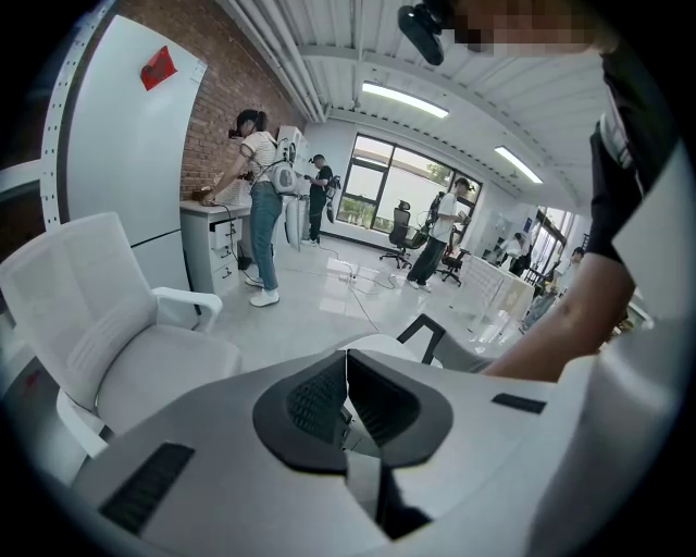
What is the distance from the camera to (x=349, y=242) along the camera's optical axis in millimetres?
3703

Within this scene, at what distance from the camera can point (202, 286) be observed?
106.7cm

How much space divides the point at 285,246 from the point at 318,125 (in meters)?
2.68

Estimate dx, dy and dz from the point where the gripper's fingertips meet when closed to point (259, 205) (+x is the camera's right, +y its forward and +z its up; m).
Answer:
(-0.565, 0.854, 0.499)

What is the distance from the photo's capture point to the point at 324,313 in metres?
1.37

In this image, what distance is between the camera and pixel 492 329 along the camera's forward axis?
1.73m

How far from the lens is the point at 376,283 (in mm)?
2137

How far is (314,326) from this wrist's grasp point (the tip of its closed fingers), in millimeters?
1180

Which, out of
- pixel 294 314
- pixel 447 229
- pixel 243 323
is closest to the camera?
pixel 243 323

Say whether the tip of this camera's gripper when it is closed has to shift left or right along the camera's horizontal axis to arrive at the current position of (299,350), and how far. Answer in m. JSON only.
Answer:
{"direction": "left", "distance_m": 0.297}

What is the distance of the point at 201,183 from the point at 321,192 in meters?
1.73

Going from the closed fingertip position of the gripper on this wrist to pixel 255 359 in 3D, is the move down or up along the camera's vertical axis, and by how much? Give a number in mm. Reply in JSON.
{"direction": "down", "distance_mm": 459}

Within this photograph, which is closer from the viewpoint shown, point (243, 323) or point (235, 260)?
point (243, 323)

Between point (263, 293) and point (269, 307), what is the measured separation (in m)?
0.13

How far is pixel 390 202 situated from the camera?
11.817 feet

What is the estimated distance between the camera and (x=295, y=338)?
1.06 m

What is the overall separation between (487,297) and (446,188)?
317.9 centimetres

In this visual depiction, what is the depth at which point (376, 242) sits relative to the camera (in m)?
3.77

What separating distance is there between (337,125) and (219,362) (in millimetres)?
4090

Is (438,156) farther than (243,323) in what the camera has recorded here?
Yes

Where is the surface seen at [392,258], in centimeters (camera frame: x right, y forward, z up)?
(100.7, 338.7, 30.8)

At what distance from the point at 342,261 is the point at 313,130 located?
9.445 feet

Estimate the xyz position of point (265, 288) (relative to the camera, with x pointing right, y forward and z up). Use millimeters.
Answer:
(-632, 1247, -129)

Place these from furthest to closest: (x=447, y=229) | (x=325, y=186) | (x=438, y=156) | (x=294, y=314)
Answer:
(x=438, y=156)
(x=325, y=186)
(x=447, y=229)
(x=294, y=314)

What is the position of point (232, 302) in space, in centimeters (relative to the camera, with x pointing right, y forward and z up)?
(-90.8, 117.1, -24.5)

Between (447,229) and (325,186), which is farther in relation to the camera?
(325,186)

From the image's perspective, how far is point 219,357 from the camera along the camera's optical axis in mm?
451
